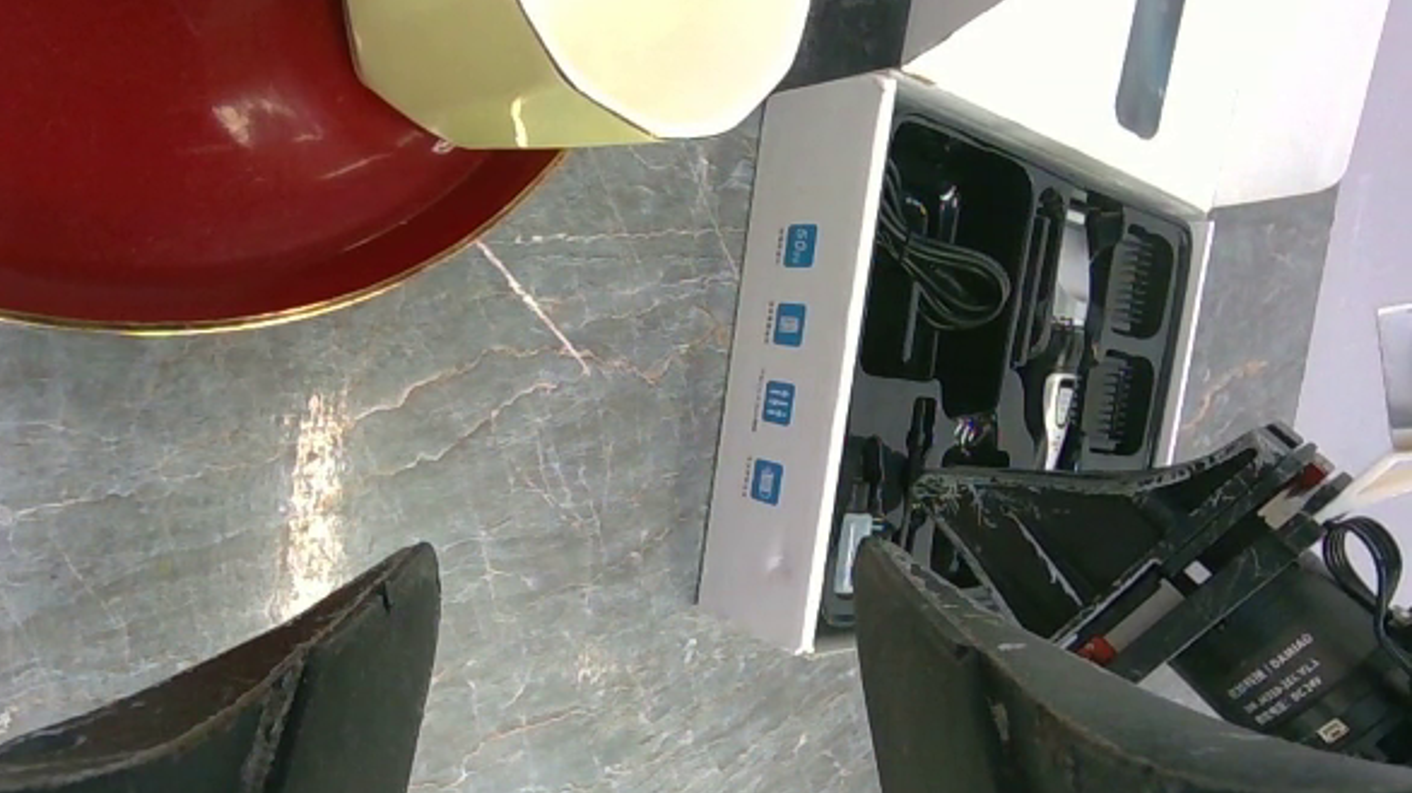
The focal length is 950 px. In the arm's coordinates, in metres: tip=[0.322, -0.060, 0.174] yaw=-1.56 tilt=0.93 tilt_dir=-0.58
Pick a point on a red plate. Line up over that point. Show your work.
Red plate: pixel (87, 148)
Where the gripper would land: (318, 435)
Error right in the picture: about -0.055 m
Error up in the picture: about 0.078 m
Picture right, in the arm's axes = (cos(yaw), sin(yaw)) = (cos(-1.56), sin(-1.56)) = (0.011, -1.000)
Picture up, in the arm's axes = (-sin(yaw), cos(yaw)) = (1.000, 0.011)
Move = error right * picture right + error up * picture up = -0.055 * (0.011, -1.000) + 0.078 * (1.000, 0.011) = (0.077, 0.056) m
Goal = tip + move = (0.322, -0.060) + (0.077, 0.056) = (0.399, -0.004) m
Distance to move = sqrt(0.077^2 + 0.056^2) = 0.095 m
Lined up already (within 0.02 m)? 0.095 >= 0.02, so no
